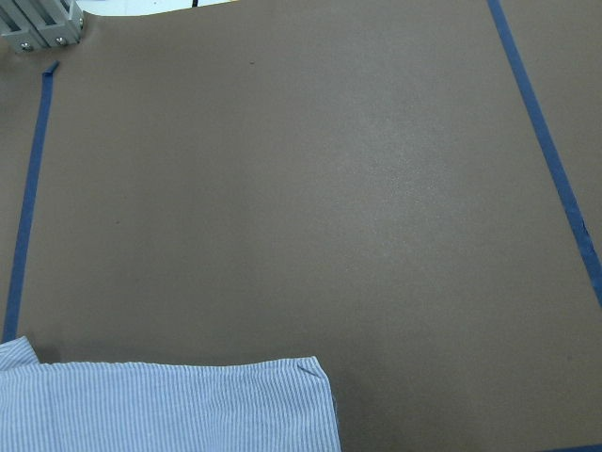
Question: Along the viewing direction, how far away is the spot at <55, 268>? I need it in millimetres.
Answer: Roughly 319 millimetres.

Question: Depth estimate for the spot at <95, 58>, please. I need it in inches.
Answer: Roughly 15.7 inches.

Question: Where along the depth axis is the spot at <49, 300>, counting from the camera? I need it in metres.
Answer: Its depth is about 0.310 metres.

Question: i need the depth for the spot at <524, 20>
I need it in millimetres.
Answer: About 369 millimetres from the camera.

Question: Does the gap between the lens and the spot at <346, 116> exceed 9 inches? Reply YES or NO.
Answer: YES

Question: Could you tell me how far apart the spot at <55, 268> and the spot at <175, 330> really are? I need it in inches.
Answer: My estimate is 4.2 inches.

